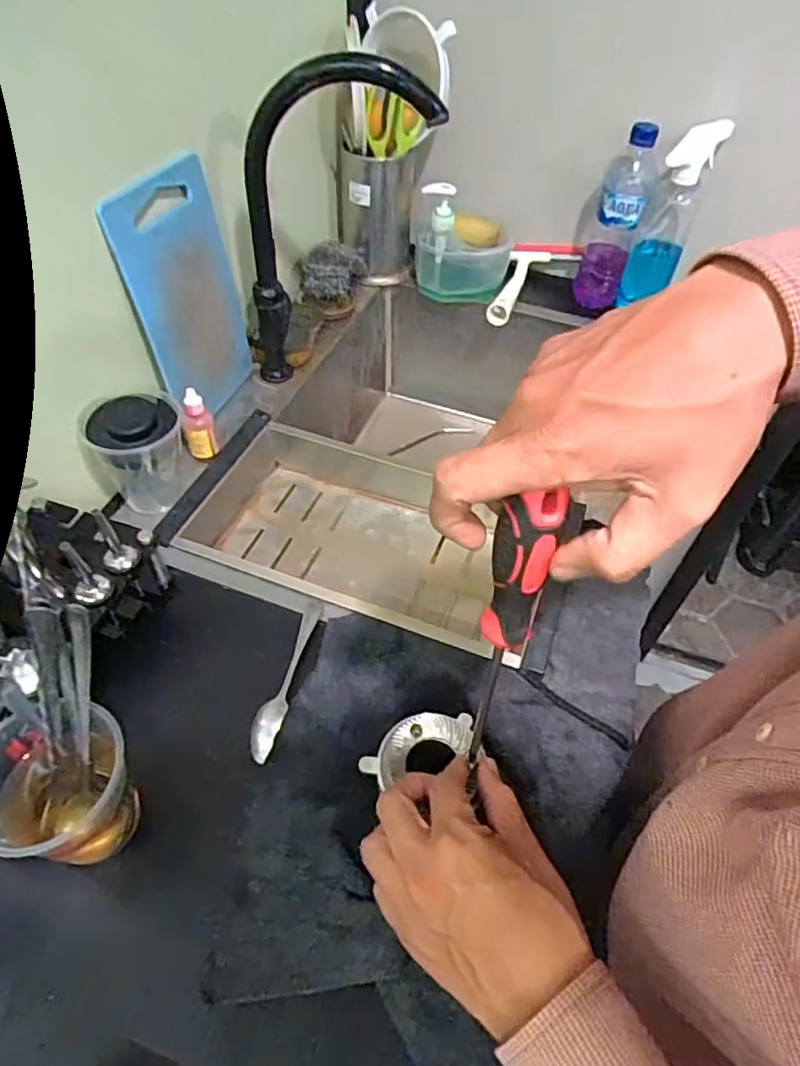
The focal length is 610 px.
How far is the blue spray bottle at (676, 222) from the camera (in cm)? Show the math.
Edge pixels: (708, 122), (634, 302)
Actual size across the view ≈ 26.1 cm
Apparent size = √((708 − 634)² + (302 − 122)²) = 195 px
Distance from the camera = focal length × actual size / apparent size = 610 × 26.1 / 195 = 81.6 cm
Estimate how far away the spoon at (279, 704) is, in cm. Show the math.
Edge pixels: (318, 603), (253, 762)
Actual size across the view ≈ 14.0 cm
Apparent size = √((318 − 253)² + (762 − 603)²) = 172 px
Distance from the camera = focal length × actual size / apparent size = 610 × 14.0 / 172 = 49.7 cm
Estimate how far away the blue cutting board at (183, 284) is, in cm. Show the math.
Edge pixels: (143, 178), (228, 402)
Actual size across the view ≈ 24.2 cm
Apparent size = √((228 − 143)² + (402 − 178)²) = 240 px
Distance from the camera = focal length × actual size / apparent size = 610 × 24.2 / 240 = 61.5 cm
